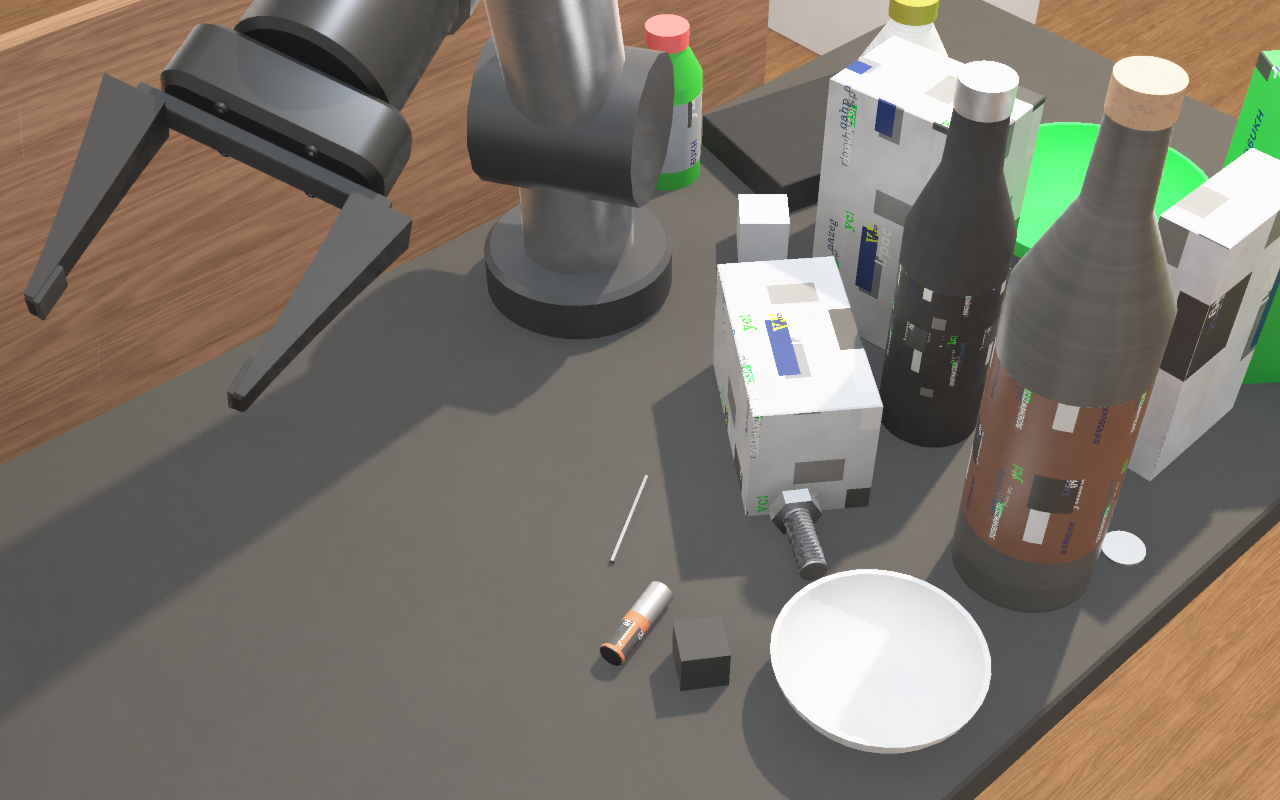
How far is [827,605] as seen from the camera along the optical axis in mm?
764

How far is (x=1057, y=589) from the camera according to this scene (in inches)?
30.28

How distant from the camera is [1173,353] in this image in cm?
79.1

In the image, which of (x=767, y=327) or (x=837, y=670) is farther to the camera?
(x=767, y=327)

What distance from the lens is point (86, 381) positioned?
116.1 cm

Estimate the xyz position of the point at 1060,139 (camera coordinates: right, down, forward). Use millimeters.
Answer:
(298, -185, 1048)

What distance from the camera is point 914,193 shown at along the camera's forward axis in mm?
845

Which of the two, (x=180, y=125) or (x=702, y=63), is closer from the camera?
(x=180, y=125)

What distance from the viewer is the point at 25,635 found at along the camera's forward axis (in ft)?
2.534

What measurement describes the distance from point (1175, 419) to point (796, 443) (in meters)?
0.215

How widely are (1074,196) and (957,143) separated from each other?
12.97 inches

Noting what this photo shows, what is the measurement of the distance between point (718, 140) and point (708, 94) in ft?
1.427

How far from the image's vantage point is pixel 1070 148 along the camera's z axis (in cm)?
105.0

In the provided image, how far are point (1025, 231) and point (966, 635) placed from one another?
14.71 inches

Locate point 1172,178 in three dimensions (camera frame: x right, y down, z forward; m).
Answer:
(0.367, -0.153, 1.020)

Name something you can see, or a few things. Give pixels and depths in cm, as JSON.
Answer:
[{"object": "battery", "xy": [636, 623], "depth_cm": 76.0}]

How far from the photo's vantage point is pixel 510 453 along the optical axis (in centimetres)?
86.8

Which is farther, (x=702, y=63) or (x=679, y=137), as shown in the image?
(x=702, y=63)
